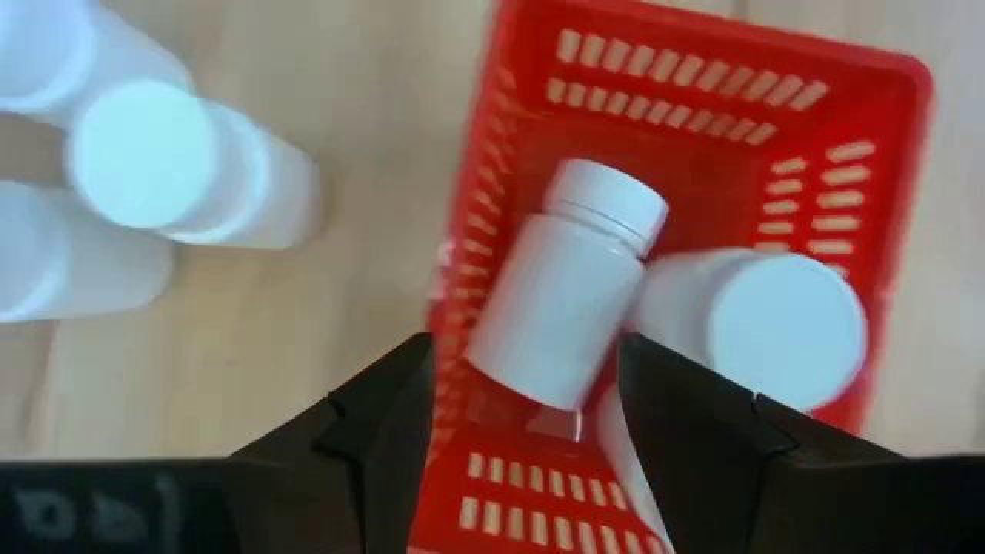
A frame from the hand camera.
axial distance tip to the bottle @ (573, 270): 0.040m
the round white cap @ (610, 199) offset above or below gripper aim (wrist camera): up 0.025m
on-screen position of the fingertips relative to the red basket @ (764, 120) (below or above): below
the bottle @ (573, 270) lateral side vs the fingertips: right
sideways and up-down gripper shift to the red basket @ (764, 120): right 0.078m, then up 0.045m
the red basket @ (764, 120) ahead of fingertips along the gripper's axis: 0.072m
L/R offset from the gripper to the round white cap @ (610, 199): right 0.024m
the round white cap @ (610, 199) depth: 0.143m
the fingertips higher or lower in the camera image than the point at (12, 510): higher
